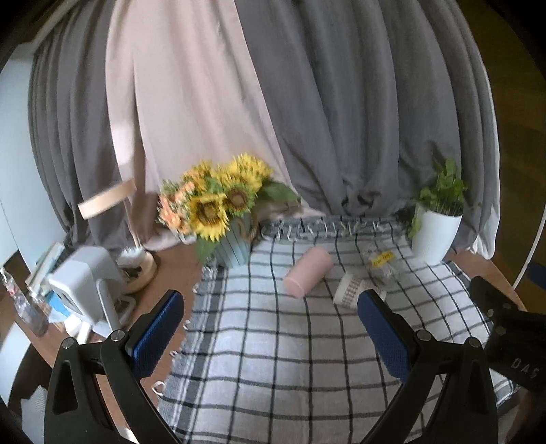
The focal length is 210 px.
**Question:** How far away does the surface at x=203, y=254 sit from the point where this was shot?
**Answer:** Around 44.0cm.

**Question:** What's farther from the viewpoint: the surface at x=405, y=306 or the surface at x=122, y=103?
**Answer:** The surface at x=122, y=103 is farther.

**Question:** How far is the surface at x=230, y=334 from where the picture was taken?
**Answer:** About 37.2cm from the camera.

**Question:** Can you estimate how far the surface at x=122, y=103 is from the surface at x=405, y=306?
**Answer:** Looks like 92.7cm.

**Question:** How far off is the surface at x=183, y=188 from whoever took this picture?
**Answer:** Estimated at 40.3cm.

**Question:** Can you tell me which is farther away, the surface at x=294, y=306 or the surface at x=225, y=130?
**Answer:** the surface at x=225, y=130

